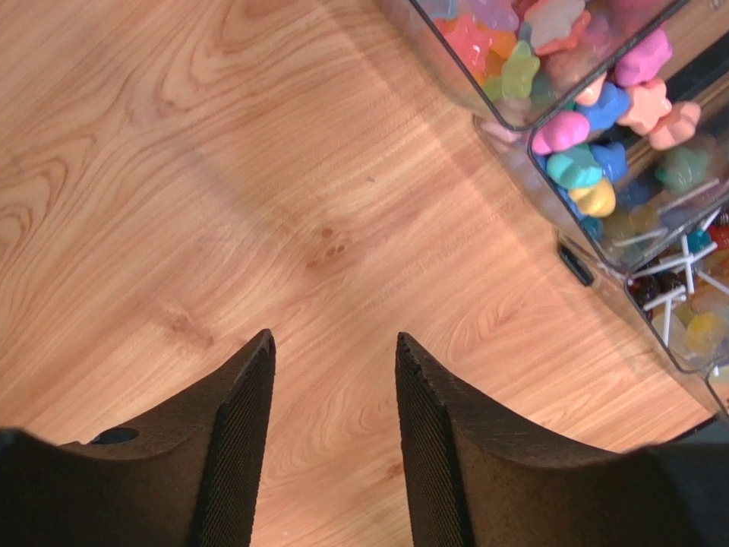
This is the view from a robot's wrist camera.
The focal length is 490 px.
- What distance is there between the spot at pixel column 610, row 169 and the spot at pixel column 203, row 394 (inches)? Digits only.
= 8.7
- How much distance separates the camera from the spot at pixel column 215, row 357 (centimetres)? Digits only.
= 27.1
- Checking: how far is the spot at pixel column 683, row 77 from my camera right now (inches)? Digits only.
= 9.4
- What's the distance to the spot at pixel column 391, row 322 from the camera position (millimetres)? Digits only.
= 278
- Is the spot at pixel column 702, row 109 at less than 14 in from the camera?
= Yes.
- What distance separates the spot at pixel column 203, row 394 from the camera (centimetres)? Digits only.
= 9.3
